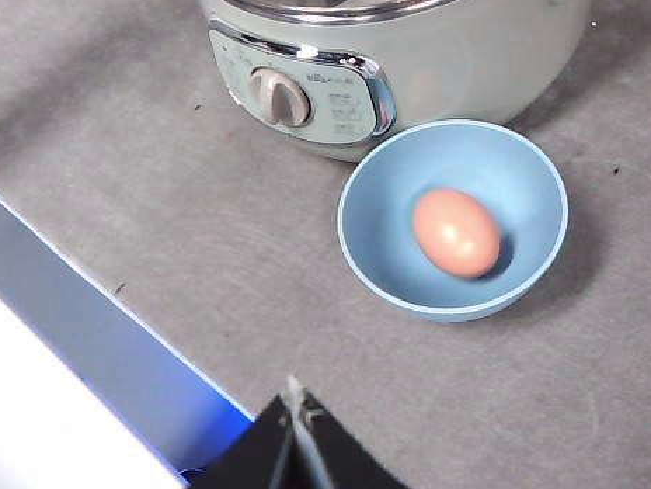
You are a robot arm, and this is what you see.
Operator: Which half of a non-mirrored copy of this photo contains the part of the bowl at column 476, row 158, left or right?
(a) left (b) right
Robot: b
Operator: A person stands in front of the camera, facing it. Which of their hands, right or left, is nearer to the egg at column 458, row 235?
(a) right (b) left
Robot: b
